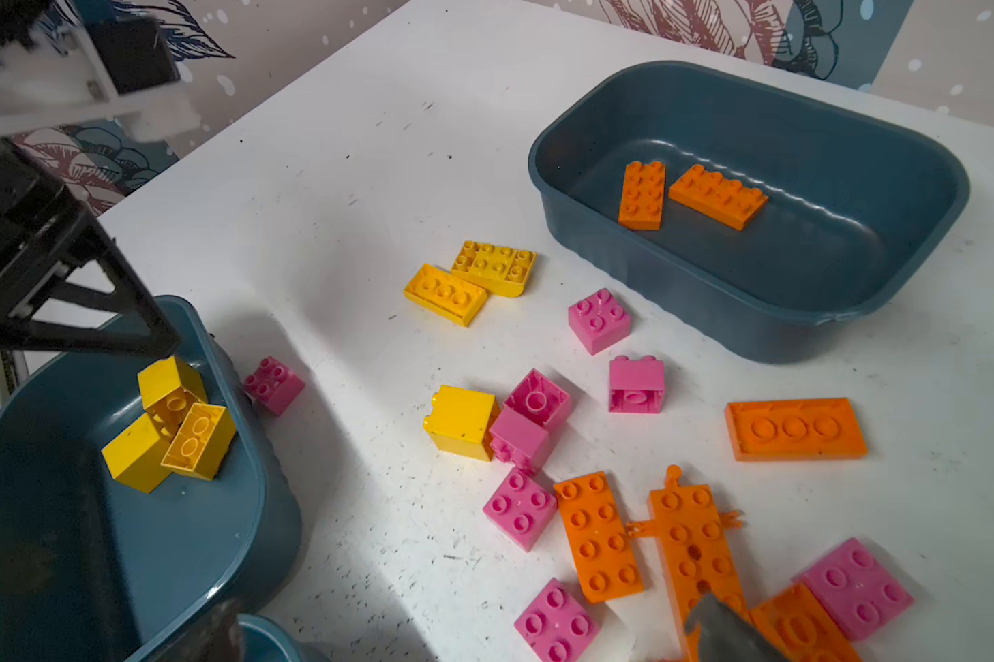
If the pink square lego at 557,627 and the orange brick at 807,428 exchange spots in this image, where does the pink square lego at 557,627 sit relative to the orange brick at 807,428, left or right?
Right
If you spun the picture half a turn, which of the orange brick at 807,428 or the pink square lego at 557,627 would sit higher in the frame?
The pink square lego
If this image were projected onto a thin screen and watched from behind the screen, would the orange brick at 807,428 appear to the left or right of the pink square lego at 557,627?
Left
